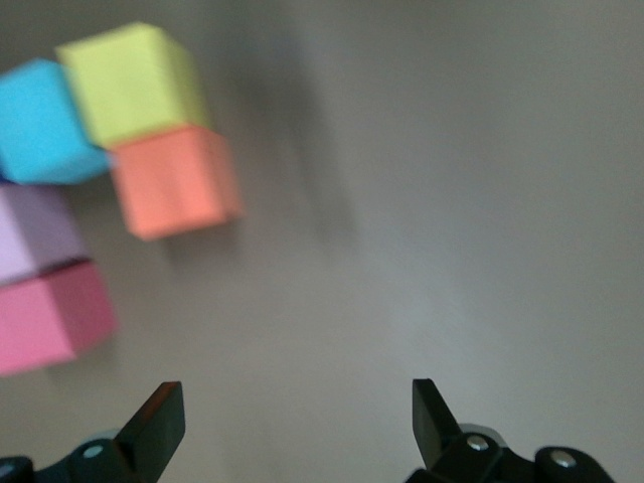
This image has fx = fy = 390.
Prompt: From the camera's view, which of the two is not the rightmost: the orange block at (175, 181) or the light blue cube at (45, 146)?
Response: The light blue cube.

Prompt: Is it untrue that the light blue cube at (45, 146) is not left of the orange block at (175, 181)?
Response: Yes.

Prompt: If this photo were mirrored left to right, would the yellow cube at (133, 77) end up on the left half?
Response: No.

Prompt: Reading the image line by line, starting at the top like a page of text, which of the yellow cube at (133, 77) or the orange block at (175, 181) comes later?
Response: The orange block.

